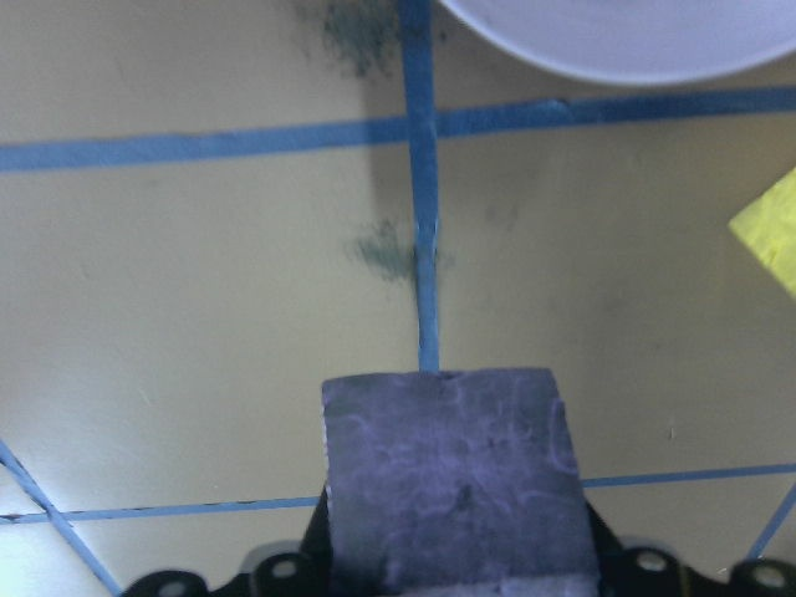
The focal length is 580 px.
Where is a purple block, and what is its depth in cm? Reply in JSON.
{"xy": [454, 488], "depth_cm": 11.7}
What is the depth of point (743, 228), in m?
0.237
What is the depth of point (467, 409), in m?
0.130
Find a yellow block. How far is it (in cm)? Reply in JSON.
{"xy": [764, 226], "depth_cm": 23.1}
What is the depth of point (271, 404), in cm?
30.3
